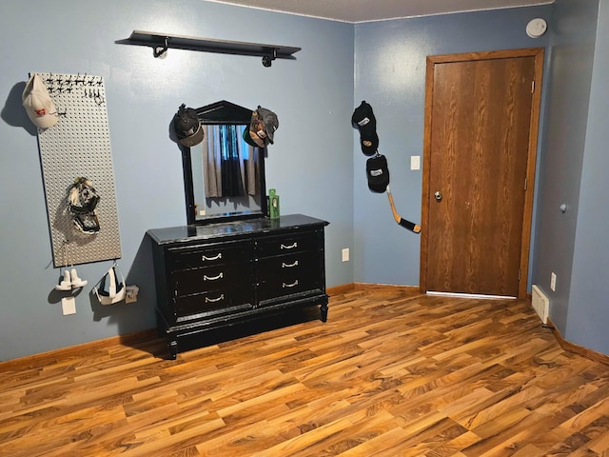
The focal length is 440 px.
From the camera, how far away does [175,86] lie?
3049mm

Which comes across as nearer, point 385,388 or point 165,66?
point 385,388

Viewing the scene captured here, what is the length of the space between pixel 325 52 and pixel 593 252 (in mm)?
2450

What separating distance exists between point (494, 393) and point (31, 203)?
9.56 feet

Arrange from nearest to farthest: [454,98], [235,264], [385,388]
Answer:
[385,388]
[235,264]
[454,98]

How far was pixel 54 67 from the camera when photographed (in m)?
2.67

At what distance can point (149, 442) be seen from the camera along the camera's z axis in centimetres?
205

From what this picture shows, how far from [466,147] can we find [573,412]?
2185mm

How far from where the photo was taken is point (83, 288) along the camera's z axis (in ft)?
9.58

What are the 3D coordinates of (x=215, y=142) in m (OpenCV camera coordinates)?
(-0.65, -0.63, 3.21)

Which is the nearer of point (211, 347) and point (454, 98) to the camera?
point (211, 347)

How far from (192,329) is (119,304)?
0.59m

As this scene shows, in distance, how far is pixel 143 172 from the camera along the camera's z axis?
3.02 metres

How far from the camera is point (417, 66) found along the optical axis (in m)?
3.68

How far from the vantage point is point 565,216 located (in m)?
2.94

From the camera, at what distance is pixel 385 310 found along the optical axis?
361 centimetres

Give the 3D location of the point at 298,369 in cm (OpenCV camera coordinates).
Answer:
(-4, 86, 268)

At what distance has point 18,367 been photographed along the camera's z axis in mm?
2762

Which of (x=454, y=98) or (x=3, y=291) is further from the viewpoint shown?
(x=454, y=98)

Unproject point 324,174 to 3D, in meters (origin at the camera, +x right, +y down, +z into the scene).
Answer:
(0.18, -0.46, 3.80)

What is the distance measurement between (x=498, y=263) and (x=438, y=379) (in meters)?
1.62

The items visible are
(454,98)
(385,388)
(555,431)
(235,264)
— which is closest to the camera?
(555,431)

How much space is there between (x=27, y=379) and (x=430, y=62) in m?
3.68
